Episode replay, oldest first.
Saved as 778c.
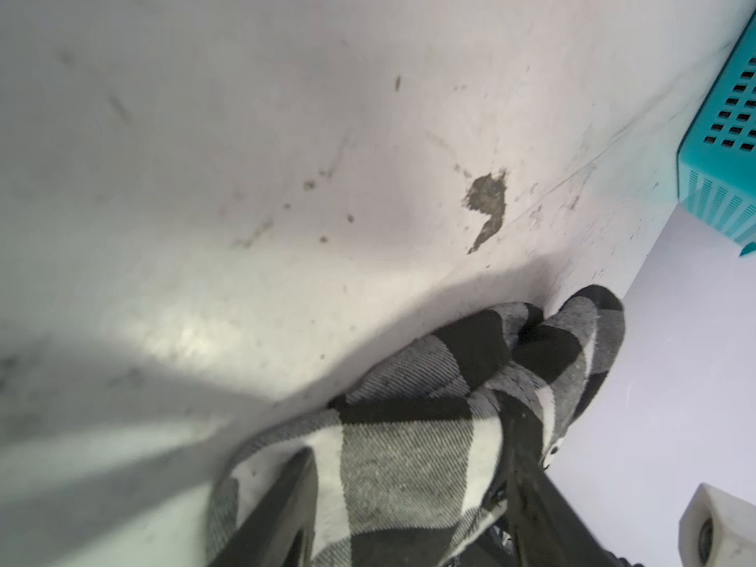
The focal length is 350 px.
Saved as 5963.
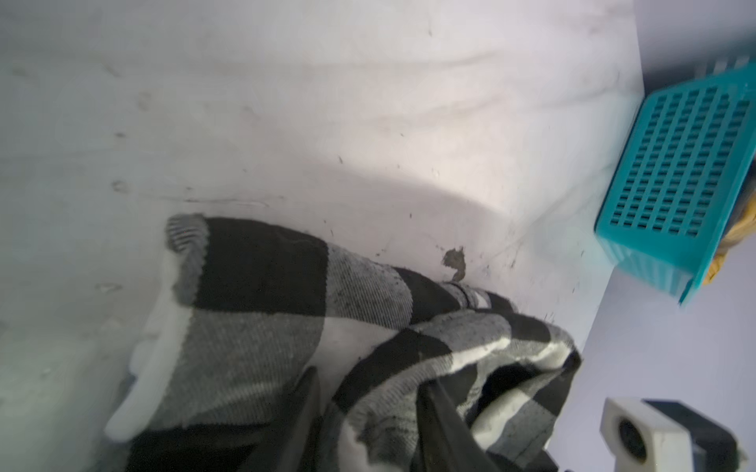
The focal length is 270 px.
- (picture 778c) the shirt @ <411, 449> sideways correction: 0.1cm left.
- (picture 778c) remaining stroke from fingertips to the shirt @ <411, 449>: 1.1cm.
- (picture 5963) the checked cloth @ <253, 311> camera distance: 7.0cm.
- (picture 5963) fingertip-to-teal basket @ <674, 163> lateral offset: 36.2cm right.
